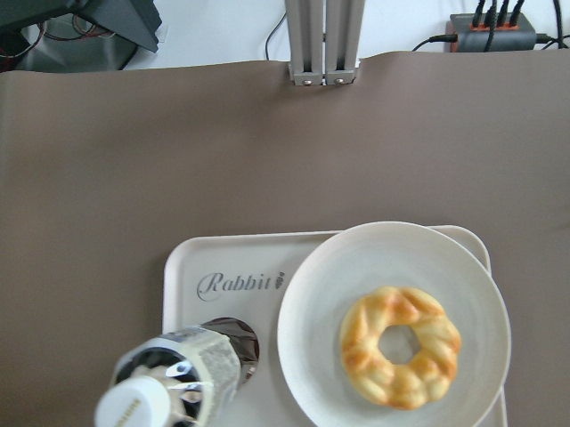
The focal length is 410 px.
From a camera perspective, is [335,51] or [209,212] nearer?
[335,51]

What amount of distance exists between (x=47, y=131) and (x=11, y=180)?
0.066 metres

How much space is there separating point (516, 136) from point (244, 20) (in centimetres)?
38.6

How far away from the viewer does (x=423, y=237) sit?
1.225 feet

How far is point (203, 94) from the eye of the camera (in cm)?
44.7

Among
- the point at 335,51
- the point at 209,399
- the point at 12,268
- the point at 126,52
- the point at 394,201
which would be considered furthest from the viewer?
the point at 126,52

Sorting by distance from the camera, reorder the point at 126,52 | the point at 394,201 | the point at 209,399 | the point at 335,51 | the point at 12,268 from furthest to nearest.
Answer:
the point at 126,52
the point at 12,268
the point at 394,201
the point at 335,51
the point at 209,399

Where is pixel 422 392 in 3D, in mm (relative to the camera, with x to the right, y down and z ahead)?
(114, 151, 344)

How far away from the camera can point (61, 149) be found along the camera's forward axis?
1.483 ft

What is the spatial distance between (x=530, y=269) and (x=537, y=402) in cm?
11.6

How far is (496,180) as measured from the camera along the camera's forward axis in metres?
0.399

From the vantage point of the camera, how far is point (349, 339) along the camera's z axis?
0.358 m

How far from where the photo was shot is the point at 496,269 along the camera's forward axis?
1.258 ft

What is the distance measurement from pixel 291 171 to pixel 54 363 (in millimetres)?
305

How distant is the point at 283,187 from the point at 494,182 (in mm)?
206

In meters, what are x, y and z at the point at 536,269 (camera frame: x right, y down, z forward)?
(0.232, 0.053, 0.380)

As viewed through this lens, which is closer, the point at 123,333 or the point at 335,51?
the point at 335,51

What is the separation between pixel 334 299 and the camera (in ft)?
1.275

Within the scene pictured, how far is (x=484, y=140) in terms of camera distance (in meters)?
0.407

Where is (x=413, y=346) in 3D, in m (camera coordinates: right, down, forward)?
(0.115, 0.121, 0.372)

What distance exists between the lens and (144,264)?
419 mm

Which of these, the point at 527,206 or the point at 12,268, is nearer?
the point at 527,206

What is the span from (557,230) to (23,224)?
539mm
